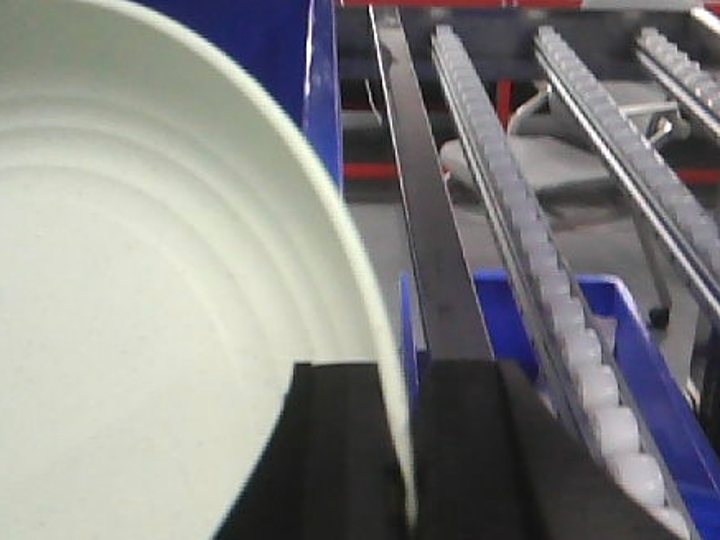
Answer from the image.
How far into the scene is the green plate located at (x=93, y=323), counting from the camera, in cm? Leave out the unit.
19.9

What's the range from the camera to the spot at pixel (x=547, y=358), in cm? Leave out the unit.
57.1

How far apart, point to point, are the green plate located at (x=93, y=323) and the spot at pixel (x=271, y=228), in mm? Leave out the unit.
55

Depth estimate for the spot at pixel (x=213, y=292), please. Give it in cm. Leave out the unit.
19.0

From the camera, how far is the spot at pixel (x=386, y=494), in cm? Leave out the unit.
9.2

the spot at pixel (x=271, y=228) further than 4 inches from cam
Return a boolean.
true

